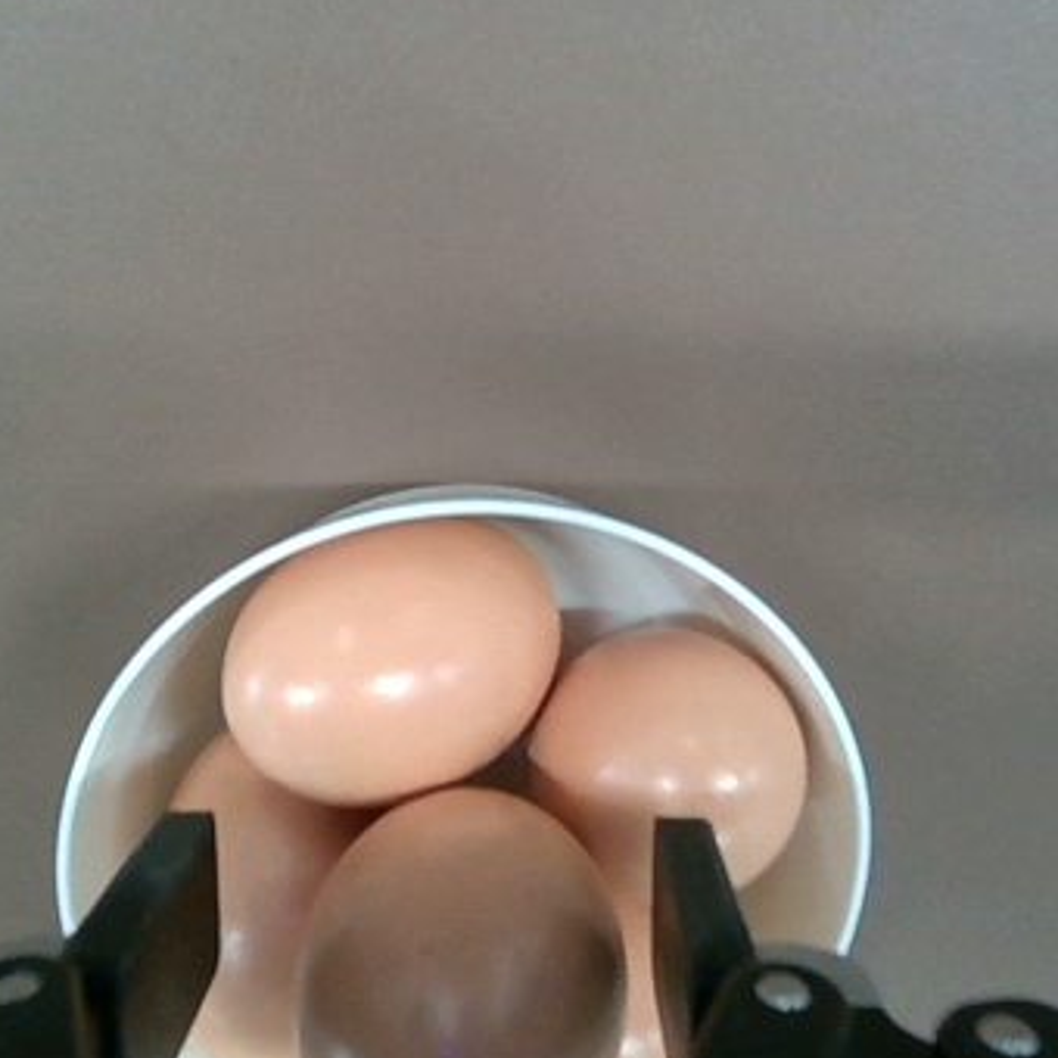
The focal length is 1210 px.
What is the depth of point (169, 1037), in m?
0.138
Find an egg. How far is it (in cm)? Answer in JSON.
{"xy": [393, 651], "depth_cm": 16.4}
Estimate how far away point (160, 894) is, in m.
0.135
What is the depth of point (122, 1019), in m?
0.121
